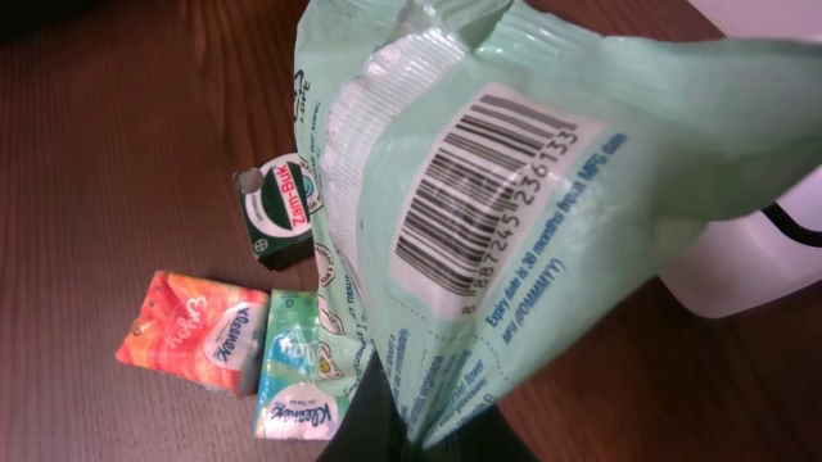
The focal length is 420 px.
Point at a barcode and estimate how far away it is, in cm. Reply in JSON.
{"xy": [501, 149], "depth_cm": 6.0}
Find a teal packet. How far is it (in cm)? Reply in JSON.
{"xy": [529, 148], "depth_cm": 5.8}
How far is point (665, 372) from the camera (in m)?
0.215
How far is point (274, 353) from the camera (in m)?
0.213
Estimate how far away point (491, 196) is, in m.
0.058
